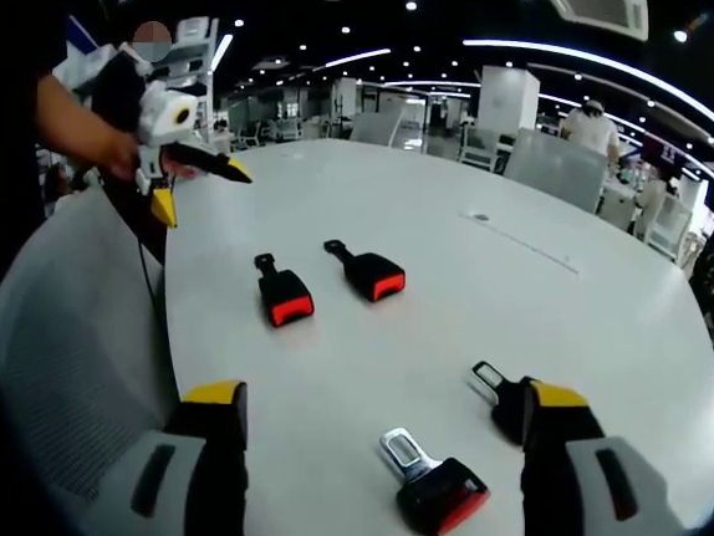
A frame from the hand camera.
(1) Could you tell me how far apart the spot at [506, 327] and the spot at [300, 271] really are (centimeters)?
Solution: 27.4 cm
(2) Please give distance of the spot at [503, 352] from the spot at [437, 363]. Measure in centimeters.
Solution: 7.8 cm
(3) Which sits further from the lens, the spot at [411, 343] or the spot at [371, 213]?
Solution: the spot at [371, 213]
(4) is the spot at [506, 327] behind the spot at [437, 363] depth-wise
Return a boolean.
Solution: true
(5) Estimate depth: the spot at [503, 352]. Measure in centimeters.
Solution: 23.5 cm
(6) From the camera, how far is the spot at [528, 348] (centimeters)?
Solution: 23.5 cm
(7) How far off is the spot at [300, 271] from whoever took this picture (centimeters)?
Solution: 35.4 cm
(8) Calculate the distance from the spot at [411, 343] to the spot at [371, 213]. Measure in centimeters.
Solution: 33.8 cm
